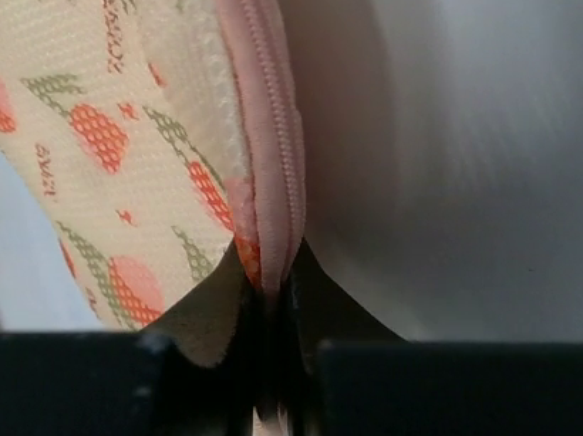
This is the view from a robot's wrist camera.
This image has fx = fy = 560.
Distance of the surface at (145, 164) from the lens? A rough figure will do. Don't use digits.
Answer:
fifteen centimetres
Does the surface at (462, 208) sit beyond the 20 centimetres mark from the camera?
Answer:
no
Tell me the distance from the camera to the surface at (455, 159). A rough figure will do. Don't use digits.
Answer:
twelve centimetres
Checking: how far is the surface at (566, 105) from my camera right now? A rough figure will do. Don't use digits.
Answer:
ten centimetres
